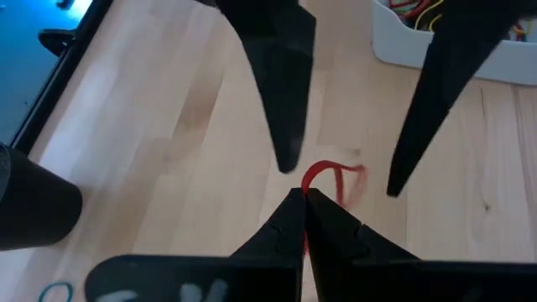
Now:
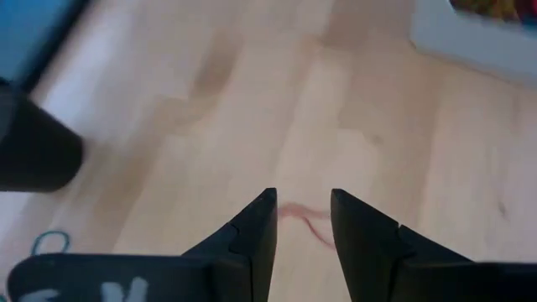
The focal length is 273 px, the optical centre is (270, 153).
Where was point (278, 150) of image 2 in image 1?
[264, 175]
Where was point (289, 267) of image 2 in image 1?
hidden
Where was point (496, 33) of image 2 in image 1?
hidden
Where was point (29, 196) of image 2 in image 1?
[32, 251]
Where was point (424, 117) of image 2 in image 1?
[397, 125]
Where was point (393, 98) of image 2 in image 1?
[365, 111]
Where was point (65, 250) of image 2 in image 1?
[69, 300]
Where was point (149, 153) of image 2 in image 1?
[143, 193]
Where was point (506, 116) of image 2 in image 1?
[473, 114]
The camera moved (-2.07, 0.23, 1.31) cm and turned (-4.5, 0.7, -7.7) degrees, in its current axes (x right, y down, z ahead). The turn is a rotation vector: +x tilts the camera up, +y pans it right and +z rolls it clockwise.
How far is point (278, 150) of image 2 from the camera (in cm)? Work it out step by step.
Same point in image 1: (264, 175)
Lens distortion: small
With the camera's turn undone = (264, 175) rotated by (4.5, -0.7, 7.7) degrees = (259, 152)
Shift in x = 259 − 278 = -19 px
Pixels from centre = 259 − 270 = -11 px
Depth = (focal length × move right − pixels from centre × move ahead) / shift = (273 × (-2.07) − (-11) × 1.31) / (-19) = (-565.11 − (-14.41)) / (-19) = -550.7 / (-19) = 29.0 cm
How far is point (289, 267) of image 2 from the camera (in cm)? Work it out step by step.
Same point in image 1: hidden, so can't triangulate
Depth by eye ≈ 25.0 cm
